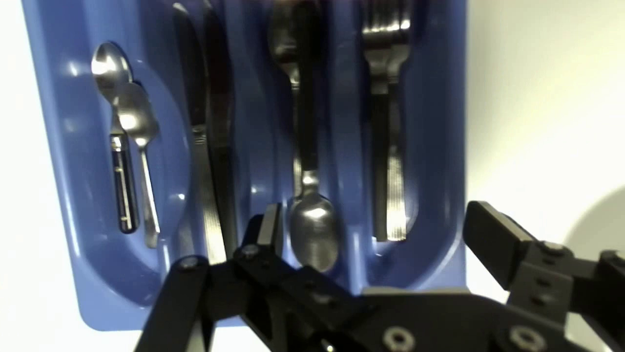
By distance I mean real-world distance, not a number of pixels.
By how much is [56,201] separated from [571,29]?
0.42 meters

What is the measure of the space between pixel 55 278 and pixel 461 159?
349 millimetres

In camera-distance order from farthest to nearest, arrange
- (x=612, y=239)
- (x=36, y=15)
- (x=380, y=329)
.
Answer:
(x=612, y=239) > (x=36, y=15) > (x=380, y=329)

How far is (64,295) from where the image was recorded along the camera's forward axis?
30.0cm

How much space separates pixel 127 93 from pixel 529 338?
0.883 feet

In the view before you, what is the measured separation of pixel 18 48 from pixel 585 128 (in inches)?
17.39

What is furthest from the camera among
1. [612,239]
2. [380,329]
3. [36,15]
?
[612,239]

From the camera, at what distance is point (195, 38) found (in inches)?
9.53

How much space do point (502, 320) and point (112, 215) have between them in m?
0.28

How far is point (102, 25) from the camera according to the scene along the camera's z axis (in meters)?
0.26

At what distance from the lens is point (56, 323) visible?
304mm

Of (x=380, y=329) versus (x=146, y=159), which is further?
(x=146, y=159)

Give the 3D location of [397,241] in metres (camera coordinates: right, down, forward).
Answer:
(0.069, 0.051, 0.256)

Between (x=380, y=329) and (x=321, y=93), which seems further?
(x=321, y=93)

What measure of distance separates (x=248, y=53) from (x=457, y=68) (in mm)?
141

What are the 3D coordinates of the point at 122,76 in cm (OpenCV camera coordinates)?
(-13.7, -7.3, 24.8)

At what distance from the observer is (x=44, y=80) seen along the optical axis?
9.16 inches

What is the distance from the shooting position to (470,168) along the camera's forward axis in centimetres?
25.6

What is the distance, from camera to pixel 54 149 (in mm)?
236

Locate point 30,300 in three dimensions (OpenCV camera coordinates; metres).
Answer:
(-0.250, 0.113, 0.302)

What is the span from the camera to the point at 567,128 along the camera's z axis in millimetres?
246

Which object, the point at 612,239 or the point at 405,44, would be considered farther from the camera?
the point at 612,239

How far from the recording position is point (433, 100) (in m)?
0.23
